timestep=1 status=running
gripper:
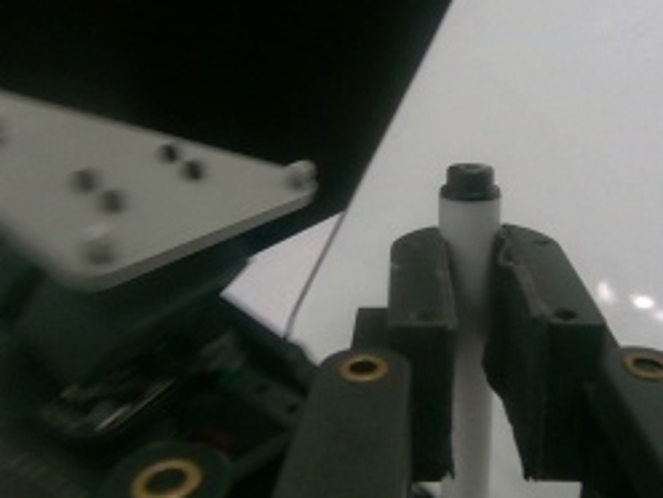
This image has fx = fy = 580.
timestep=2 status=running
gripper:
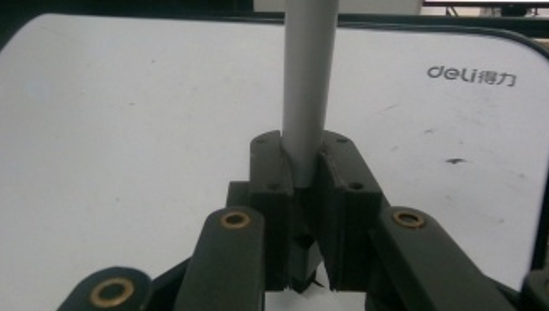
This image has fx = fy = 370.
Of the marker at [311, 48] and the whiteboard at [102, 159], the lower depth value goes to the marker.
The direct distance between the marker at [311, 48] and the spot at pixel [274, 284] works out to 2.0 inches.
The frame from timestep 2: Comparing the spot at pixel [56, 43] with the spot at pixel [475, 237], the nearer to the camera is the spot at pixel [475, 237].
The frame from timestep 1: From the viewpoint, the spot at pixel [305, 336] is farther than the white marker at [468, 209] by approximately 10.5 inches.
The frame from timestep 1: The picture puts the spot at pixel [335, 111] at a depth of 25.3 inches.
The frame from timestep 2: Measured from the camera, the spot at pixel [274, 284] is 3.2 inches away.
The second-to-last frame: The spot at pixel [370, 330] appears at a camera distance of 3.3 inches.
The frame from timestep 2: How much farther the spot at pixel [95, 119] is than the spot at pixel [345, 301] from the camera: 3.8 inches.
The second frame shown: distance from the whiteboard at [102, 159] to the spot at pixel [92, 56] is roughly 3.8 inches
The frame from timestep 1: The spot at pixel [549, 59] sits 11.3 inches from the camera.
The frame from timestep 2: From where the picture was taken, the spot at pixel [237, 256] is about 2.4 inches away.
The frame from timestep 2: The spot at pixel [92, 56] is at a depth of 9.8 inches.
